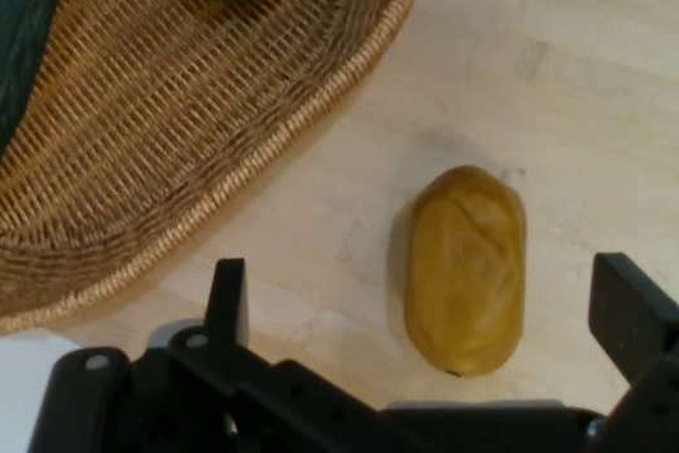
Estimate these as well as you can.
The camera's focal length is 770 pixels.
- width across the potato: 4.9 cm
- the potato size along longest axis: 9.1 cm
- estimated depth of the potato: 32.4 cm
